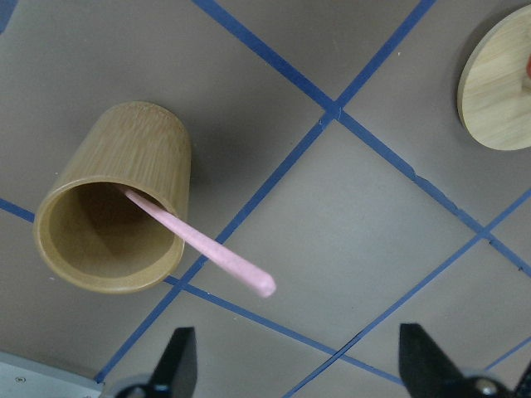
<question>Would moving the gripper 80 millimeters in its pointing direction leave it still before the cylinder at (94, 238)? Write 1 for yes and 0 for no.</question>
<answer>1</answer>
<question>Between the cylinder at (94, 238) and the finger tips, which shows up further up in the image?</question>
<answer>the cylinder at (94, 238)</answer>
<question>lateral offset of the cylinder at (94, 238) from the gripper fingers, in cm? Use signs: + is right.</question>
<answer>-13.0</answer>
